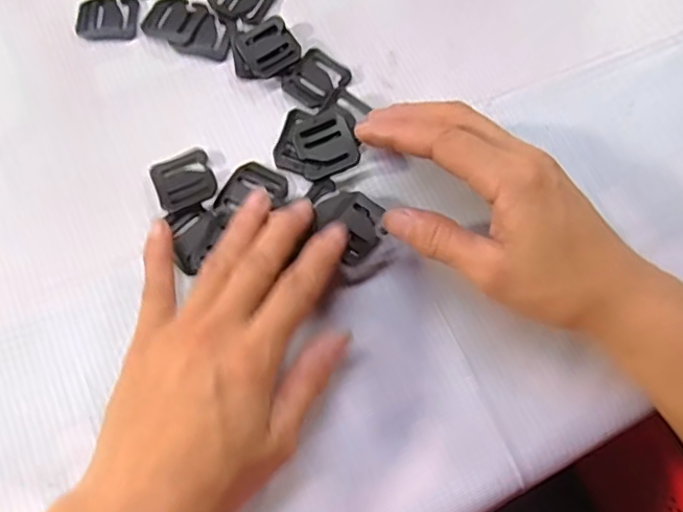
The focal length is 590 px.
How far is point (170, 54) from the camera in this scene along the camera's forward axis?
344 millimetres

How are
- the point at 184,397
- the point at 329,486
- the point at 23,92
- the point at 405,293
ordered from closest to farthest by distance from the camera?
the point at 184,397 < the point at 329,486 < the point at 405,293 < the point at 23,92

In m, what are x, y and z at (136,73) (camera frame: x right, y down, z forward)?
(-0.117, -0.104, 0.340)

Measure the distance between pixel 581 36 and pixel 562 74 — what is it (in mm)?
33

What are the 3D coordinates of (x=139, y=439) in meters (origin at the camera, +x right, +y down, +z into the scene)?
(-0.077, 0.070, 0.226)

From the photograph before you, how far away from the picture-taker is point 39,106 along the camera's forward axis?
33.5 centimetres

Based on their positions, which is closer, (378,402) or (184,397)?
(184,397)

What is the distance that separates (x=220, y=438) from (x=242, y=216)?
0.11 meters

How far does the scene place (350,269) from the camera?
0.30 metres

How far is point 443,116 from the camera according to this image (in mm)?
280

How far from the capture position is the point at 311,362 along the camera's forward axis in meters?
0.26

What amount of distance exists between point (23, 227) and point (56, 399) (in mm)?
94

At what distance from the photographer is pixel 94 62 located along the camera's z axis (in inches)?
13.48

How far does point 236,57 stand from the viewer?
341mm

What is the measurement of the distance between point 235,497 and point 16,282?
0.16 m

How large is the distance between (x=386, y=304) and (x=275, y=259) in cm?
6.3

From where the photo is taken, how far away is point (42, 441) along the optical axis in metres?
0.27

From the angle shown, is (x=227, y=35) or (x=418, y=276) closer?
(x=418, y=276)

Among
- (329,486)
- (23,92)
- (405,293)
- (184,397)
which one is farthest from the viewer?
(23,92)

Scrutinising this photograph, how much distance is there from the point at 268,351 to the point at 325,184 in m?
0.10

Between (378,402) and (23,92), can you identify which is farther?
(23,92)

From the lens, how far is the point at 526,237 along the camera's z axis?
247 mm

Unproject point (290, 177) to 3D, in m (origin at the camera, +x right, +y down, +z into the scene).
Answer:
(-0.027, -0.042, 0.317)
